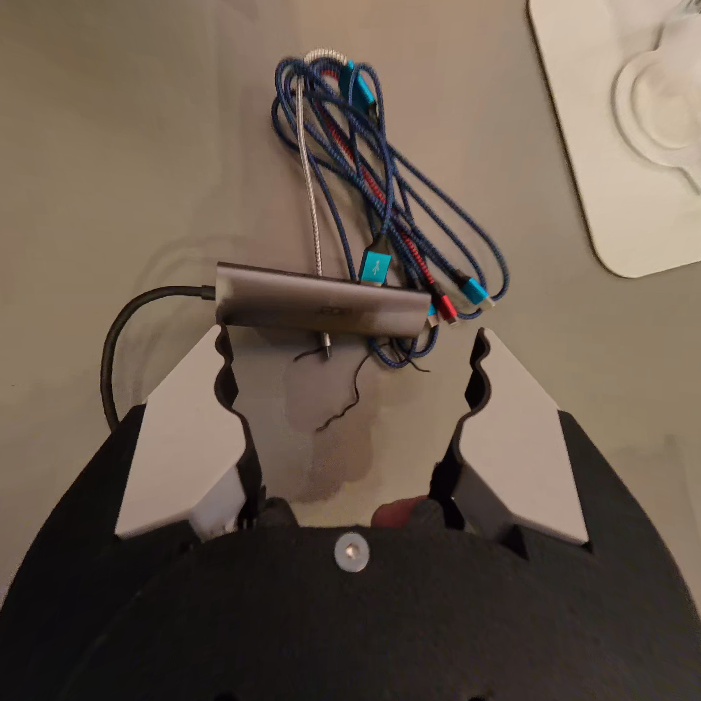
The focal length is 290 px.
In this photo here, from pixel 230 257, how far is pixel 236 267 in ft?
0.15

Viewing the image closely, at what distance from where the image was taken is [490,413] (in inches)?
3.23

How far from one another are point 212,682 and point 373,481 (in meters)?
0.15

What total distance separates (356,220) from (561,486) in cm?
16.8

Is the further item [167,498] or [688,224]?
[688,224]

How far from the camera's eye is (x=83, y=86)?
0.16 m

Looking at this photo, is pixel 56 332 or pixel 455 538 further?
pixel 56 332

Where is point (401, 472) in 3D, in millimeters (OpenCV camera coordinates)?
(31, 74, 179)

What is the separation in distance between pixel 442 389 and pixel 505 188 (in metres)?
0.14

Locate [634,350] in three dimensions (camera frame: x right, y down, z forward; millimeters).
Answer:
(202, 0, 209)

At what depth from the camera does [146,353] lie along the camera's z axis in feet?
0.53

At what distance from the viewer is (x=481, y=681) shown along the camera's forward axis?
3.8 cm

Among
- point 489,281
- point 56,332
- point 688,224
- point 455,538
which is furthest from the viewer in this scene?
point 688,224

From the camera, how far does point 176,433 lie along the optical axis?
0.07 meters

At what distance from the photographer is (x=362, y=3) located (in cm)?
19.1

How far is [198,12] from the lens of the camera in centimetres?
17.4

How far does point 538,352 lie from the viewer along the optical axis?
7.77 inches

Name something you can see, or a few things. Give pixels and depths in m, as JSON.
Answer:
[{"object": "slim grey hub", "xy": [318, 299], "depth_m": 0.143}, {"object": "teal plug", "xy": [373, 267], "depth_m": 0.157}, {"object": "thick black lead", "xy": [114, 341], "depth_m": 0.149}]
